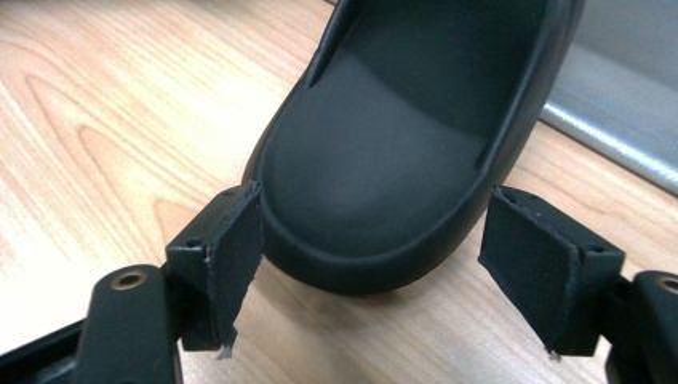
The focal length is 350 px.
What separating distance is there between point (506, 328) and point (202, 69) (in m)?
0.191

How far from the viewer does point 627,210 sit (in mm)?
162

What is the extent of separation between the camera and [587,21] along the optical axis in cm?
24.1

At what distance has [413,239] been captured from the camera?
4.65 inches

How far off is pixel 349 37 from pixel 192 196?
3.97 inches

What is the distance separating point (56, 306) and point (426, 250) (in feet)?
0.425

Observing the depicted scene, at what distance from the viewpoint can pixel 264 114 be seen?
0.578ft

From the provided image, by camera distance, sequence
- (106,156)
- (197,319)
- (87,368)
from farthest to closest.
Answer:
(106,156) → (197,319) → (87,368)

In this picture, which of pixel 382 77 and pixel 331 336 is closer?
pixel 331 336

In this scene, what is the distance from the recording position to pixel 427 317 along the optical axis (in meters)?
0.128

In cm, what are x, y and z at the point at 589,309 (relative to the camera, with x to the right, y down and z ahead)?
(4.9, 2.3, 6.8)

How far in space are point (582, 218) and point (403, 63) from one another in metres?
0.108

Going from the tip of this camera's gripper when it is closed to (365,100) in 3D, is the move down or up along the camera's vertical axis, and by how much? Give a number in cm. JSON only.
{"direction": "up", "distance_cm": 4.7}

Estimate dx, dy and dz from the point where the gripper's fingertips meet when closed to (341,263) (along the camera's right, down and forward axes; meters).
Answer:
(-0.008, 0.017, 0.002)

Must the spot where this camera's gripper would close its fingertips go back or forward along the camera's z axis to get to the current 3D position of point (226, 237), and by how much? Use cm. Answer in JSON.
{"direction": "back", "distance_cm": 4.1}

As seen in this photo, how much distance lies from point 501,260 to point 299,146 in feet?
0.279

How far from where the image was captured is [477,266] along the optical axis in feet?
0.460

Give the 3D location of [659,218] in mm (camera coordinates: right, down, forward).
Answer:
(150, 13, 161)

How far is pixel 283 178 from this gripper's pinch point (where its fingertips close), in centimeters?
3.8

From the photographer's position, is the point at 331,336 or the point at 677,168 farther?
the point at 677,168

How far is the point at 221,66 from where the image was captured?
19.2 cm

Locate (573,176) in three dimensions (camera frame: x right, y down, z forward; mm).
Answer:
(116, -7, 170)

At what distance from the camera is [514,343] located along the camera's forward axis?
0.125 metres

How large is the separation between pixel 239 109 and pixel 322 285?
0.343ft

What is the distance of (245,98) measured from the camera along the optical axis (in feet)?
0.593

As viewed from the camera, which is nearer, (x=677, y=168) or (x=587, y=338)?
(x=587, y=338)

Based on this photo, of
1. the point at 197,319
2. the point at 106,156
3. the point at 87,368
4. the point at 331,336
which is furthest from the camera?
the point at 106,156
